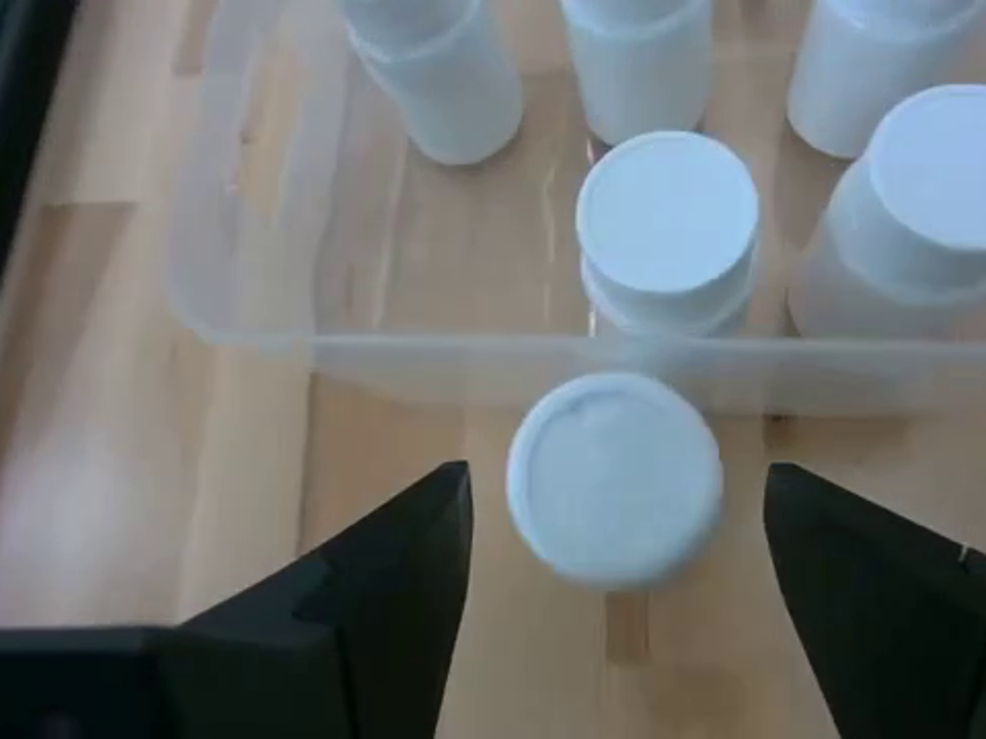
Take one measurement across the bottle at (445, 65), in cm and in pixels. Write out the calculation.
Actual size ≈ 3.6 cm
Edge pixels: (387, 91), (500, 41)
Apparent size = √((500 − 387)² + (91 − 41)²) = 124 px
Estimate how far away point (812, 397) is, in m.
0.18
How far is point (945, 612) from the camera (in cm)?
6.3
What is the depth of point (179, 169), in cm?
25.5
